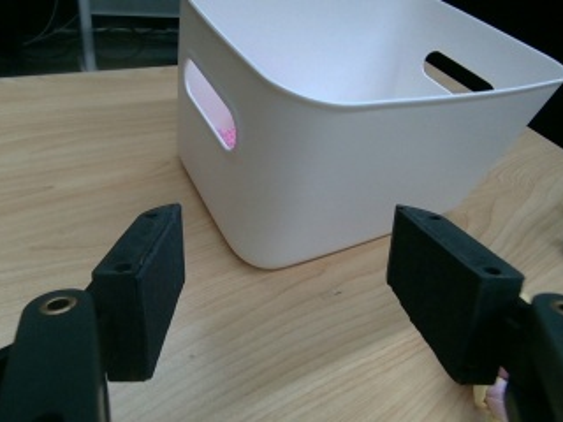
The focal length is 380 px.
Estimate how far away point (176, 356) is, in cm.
23.1
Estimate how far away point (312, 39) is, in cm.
35.9
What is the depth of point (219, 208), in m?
0.278
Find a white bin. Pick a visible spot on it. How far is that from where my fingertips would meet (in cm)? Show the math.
Where the fingertips would meet: pixel (282, 236), depth: about 11.4 cm
White bin: pixel (363, 139), depth: about 20.0 cm
Ahead = object depth - fingertip depth = 20.0 - 11.4 = 8.6 cm
Right of the fingertips: about 5.0 cm
Down from the fingertips: about -4.5 cm
Distance = sqrt(ahead^2 + right^2 + down^2) = sqrt(8.6^2 + 5.0^2 + (-4.5)^2) = 10.9 cm
